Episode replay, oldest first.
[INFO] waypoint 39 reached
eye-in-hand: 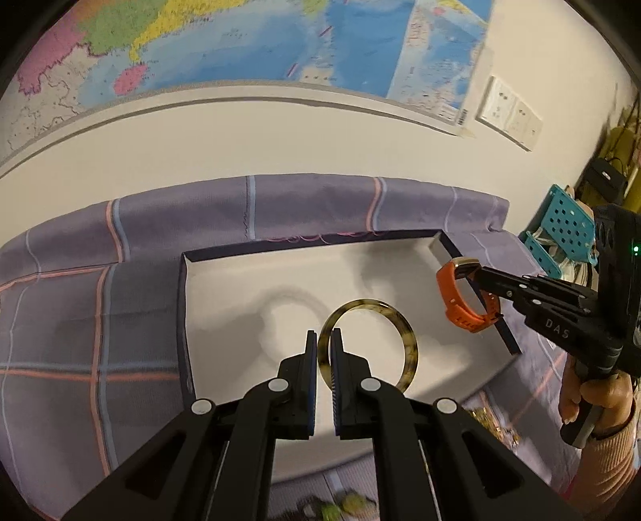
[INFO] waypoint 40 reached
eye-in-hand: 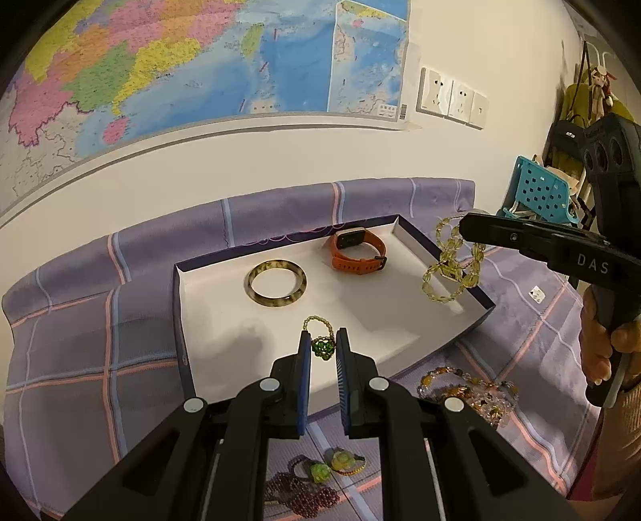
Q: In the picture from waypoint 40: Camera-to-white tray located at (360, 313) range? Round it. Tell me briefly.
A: It's about 24 centimeters away.
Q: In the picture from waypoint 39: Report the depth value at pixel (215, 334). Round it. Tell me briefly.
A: That's 18 centimeters.
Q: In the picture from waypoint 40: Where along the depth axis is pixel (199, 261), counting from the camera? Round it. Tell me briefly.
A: 24 centimeters, roughly.
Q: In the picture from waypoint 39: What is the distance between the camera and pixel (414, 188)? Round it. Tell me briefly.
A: It's about 34 centimeters away.
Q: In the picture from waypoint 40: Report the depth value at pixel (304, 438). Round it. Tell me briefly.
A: Pixel (304, 438) sits about 15 centimeters away.
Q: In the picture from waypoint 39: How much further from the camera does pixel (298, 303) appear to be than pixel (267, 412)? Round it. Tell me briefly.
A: Around 15 centimeters deeper.
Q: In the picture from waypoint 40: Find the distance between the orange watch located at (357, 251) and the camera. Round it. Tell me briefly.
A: Maybe 31 centimeters.
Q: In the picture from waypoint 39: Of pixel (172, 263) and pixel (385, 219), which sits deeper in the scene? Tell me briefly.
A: Pixel (385, 219) is further away.
